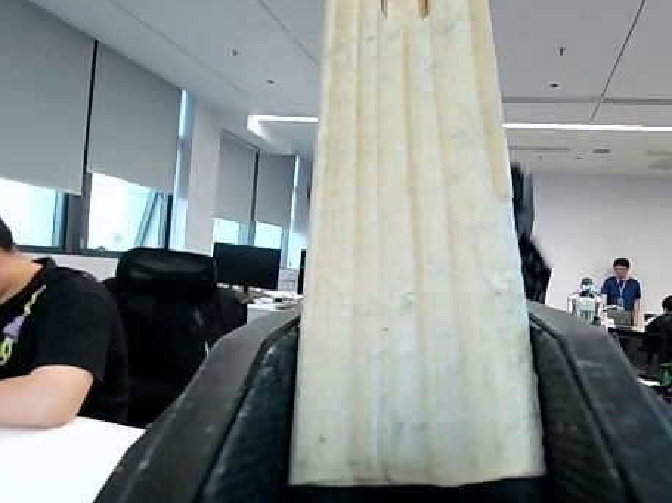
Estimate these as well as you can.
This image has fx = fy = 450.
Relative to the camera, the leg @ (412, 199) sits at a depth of 7.8 cm.
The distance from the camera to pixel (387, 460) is 6.2 cm.
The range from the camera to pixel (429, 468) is 6.1 cm.
